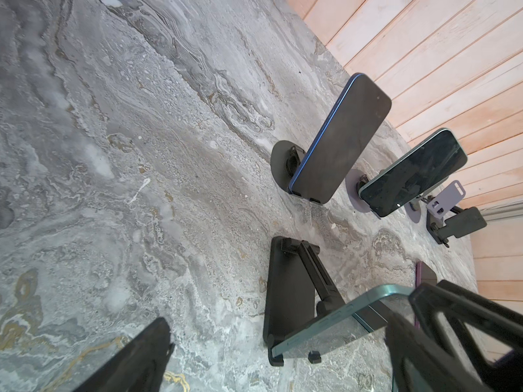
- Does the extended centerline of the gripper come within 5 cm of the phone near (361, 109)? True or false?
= false
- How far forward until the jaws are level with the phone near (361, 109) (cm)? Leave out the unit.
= 19.6
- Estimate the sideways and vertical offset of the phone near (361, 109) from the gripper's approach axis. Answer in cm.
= right by 9.1; up by 6.2
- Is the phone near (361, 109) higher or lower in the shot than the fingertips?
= higher
